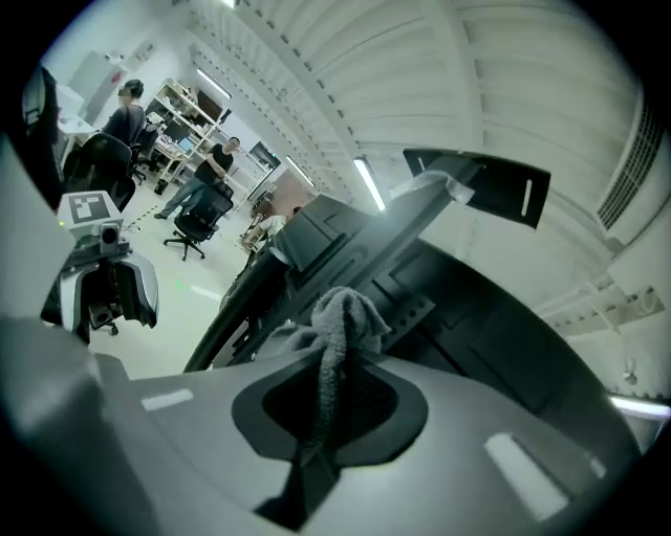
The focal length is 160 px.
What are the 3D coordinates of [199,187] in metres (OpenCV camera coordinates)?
(-2.109, -1.239, 1.844)

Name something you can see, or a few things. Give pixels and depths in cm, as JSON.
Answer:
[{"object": "cloth", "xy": [341, 313], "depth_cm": 9.5}]

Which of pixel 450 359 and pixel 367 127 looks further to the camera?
pixel 367 127

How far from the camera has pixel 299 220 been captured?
621mm

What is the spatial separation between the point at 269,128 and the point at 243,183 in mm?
1774

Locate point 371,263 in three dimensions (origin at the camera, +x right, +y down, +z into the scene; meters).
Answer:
(0.039, -0.005, 0.168)

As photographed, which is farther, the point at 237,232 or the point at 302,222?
the point at 237,232

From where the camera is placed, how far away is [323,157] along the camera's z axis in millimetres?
3266

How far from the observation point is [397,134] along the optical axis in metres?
1.342

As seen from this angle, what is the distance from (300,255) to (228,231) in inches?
163.22

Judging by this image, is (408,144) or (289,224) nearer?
(289,224)

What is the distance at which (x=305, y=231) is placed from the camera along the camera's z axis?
0.524 metres

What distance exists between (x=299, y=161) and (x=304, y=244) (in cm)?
508.9

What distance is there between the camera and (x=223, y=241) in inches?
121.30

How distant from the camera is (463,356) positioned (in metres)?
0.142

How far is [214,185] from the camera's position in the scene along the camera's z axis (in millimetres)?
1949

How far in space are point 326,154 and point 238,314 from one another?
378.3 cm

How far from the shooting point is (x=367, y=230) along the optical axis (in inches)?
7.75
